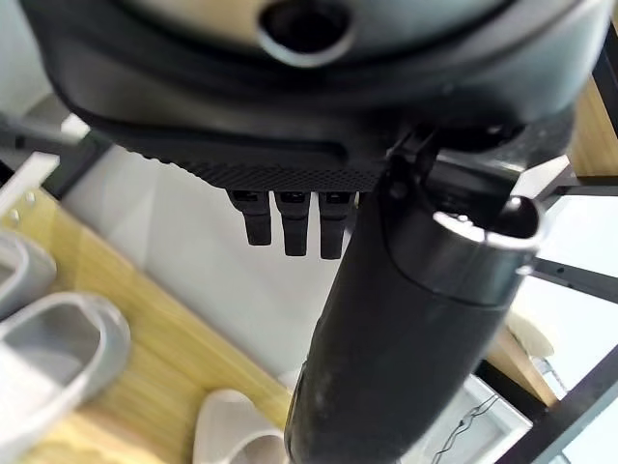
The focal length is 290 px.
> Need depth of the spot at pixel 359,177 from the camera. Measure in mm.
73
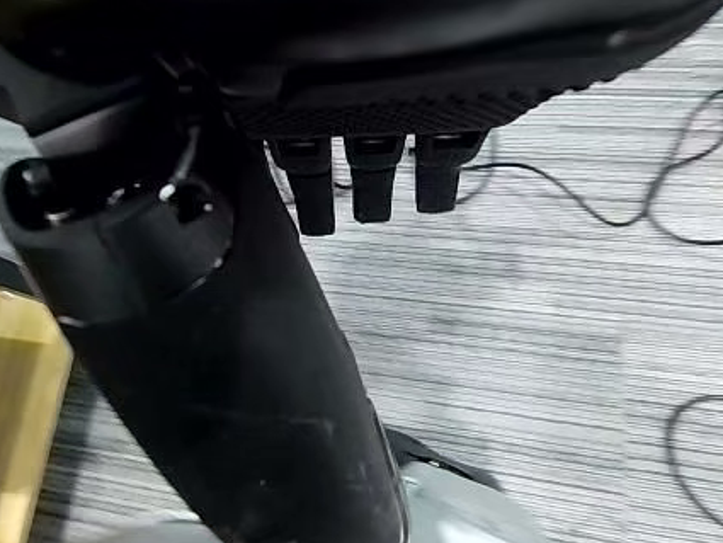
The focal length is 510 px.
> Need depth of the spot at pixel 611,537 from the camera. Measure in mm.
562
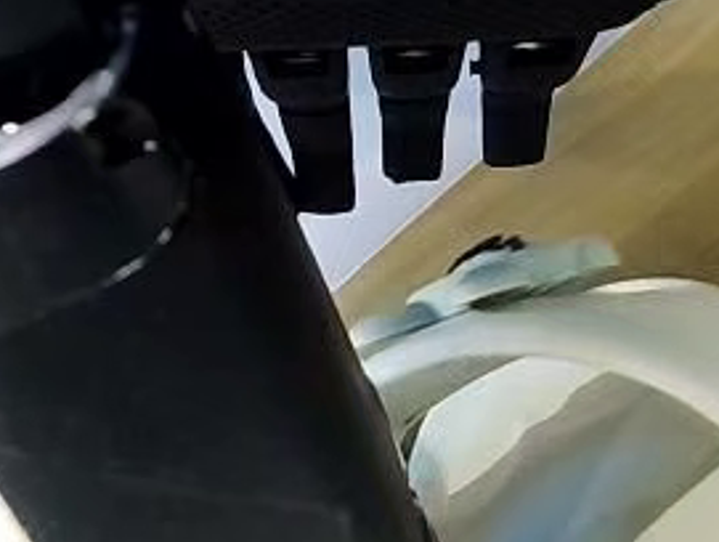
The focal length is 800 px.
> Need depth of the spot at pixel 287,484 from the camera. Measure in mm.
67
